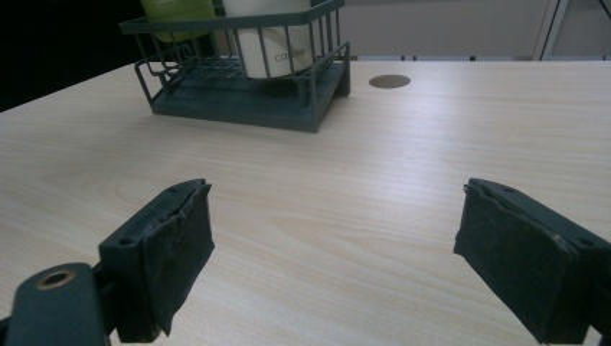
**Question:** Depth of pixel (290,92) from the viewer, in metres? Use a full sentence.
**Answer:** Along the camera's viewing axis, pixel (290,92) is 0.325 m out.

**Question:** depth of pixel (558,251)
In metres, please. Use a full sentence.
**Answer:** The z-distance from the camera to pixel (558,251) is 0.064 m.

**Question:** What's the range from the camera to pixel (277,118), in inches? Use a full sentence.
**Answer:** Along the camera's viewing axis, pixel (277,118) is 12.1 in out.

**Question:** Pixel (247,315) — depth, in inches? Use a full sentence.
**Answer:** In this image, the depth of pixel (247,315) is roughly 6.0 in.

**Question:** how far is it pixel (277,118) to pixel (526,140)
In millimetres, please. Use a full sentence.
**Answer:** Taking depth into account, pixel (277,118) and pixel (526,140) are 215 mm apart.

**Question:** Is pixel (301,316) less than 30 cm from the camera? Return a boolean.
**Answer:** true

